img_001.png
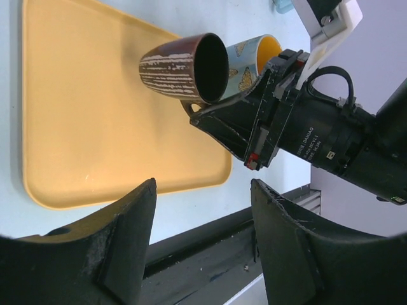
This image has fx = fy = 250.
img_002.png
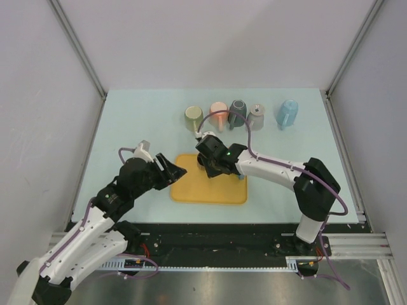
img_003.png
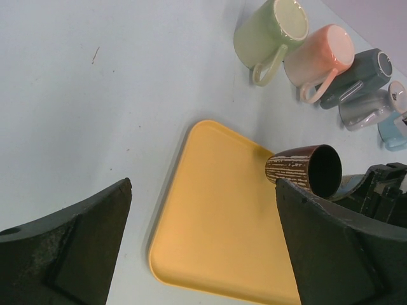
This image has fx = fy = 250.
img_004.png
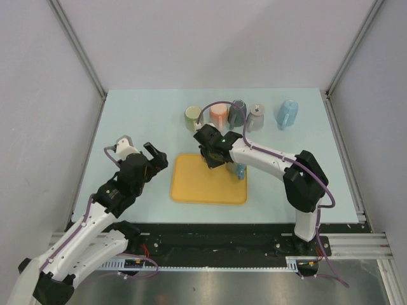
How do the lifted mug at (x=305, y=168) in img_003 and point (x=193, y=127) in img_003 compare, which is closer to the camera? The lifted mug at (x=305, y=168) in img_003 is nearer.
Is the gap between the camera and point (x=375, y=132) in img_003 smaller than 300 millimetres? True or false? false
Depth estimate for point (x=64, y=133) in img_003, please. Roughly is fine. The depth is 272 millimetres.
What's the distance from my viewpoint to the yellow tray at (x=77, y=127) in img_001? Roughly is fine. Its depth is about 262 millimetres.
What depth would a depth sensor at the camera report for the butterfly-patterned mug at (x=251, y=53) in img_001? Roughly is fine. 311 millimetres, roughly.
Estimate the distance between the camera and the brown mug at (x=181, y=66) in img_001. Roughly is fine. About 229 millimetres from the camera.
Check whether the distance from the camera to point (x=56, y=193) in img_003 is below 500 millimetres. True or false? true
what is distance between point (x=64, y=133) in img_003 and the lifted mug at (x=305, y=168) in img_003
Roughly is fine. Looks like 276 millimetres.
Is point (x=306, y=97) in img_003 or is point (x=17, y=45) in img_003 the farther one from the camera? Point (x=306, y=97) in img_003.
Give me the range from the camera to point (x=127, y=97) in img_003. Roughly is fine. Around 313 millimetres.
